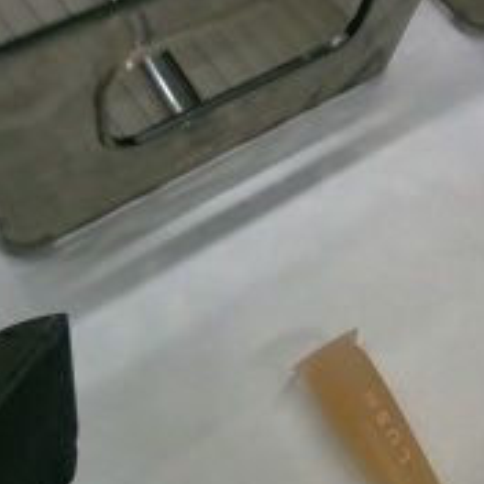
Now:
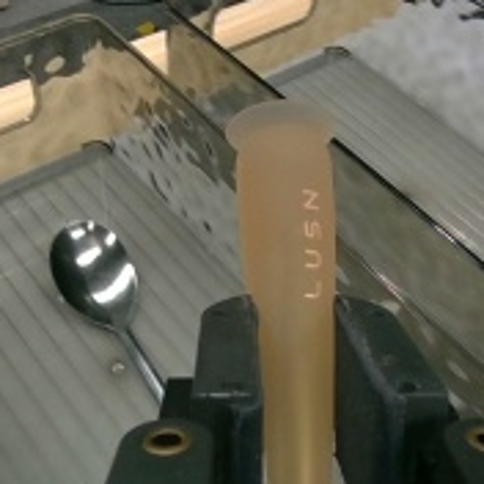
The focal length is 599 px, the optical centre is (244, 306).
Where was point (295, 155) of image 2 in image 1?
moved
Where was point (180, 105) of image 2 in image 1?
out of view
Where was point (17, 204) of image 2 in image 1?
out of view
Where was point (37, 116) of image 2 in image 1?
out of view
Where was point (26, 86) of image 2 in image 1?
out of view
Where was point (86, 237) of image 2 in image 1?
out of view
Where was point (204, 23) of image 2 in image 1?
out of view
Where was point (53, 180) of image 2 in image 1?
out of view
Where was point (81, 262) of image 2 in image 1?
out of view
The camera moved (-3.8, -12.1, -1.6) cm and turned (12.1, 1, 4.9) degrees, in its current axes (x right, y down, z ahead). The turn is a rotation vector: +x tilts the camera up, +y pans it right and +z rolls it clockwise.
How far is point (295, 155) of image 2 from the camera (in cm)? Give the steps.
Match in image 1: it moved, so can't triangulate
Estimated depth ~ 9.2 cm
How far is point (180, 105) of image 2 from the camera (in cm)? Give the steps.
Match in image 1: out of view, so can't triangulate
Estimated depth ~ 26.0 cm
